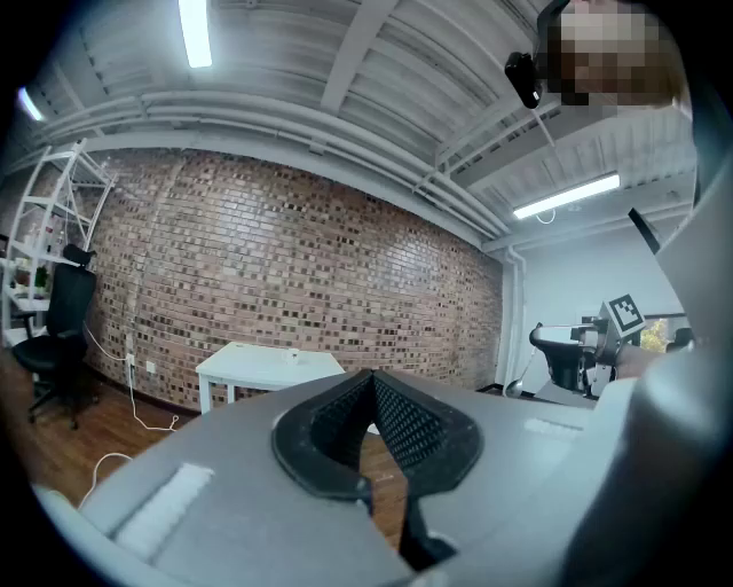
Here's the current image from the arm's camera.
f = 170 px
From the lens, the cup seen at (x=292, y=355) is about 37.4 in away.
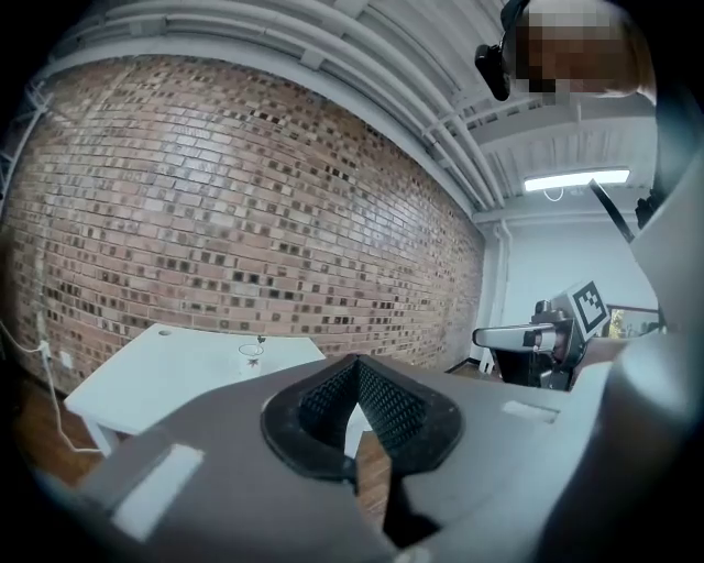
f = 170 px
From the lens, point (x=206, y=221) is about 23.3 in away.
